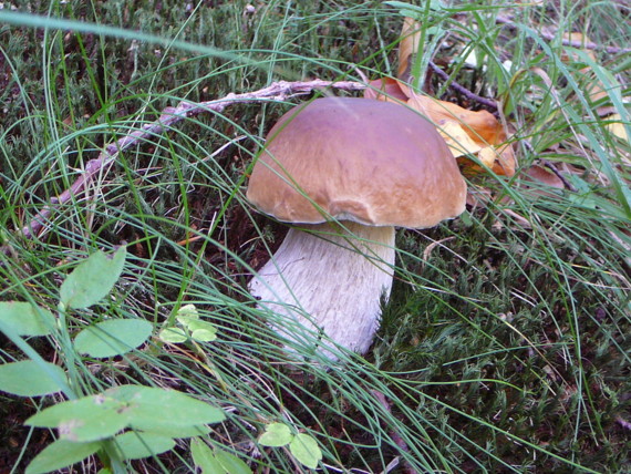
how far is the green leaf at <164, 409> from the white mushroom stem at <330, 281> in real life
Answer:
The actual distance between the white mushroom stem at <330, 281> and the green leaf at <164, 409> is close to 6.4 inches.
If you stretched a string from the curled dry leaf at <447, 113> straight to the spot at <547, 329>, how long would it be?
Answer:
Going straight from the curled dry leaf at <447, 113> to the spot at <547, 329> covers 5.4 inches.
Depth-wise, the small plant at <293, 442> or the white mushroom stem at <330, 281>: which comes first?
Answer:
Comparing the small plant at <293, 442> with the white mushroom stem at <330, 281>, the nearer to the camera is the small plant.
Is the thin branch at <168, 123> at a shallower depth than the mushroom at <347, 210>?
Answer:
No
What's the camera's distance to the green leaf at <164, 409>?
Answer:
The green leaf at <164, 409> sits 11.0 inches from the camera.
I want to know how far the curled dry leaf at <447, 113> is from the camera.
Answer:
The z-distance from the camera to the curled dry leaf at <447, 113> is 19.8 inches.
At what distance from the camera does the spot at <595, 332> appear?
Answer:
The depth at the spot at <595, 332> is 18.0 inches.
Depth estimate for the spot at <581, 342>, please.
Answer:
The picture puts the spot at <581, 342> at a depth of 17.8 inches.
